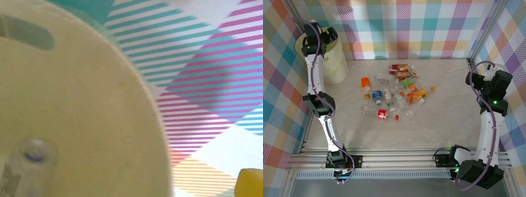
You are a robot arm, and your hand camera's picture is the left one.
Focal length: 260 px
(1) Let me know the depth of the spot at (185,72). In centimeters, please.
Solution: The spot at (185,72) sits about 26.2cm away.
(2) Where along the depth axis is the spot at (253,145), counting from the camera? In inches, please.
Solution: It's roughly 12.6in from the lens.
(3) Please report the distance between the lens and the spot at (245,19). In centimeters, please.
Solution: It's about 21.2cm away.
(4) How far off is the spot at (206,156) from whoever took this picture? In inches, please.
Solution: Roughly 13.9in from the viewpoint.
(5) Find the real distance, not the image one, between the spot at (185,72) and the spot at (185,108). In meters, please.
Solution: Around 0.053m, point to point.
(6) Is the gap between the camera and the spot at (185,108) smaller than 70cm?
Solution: yes
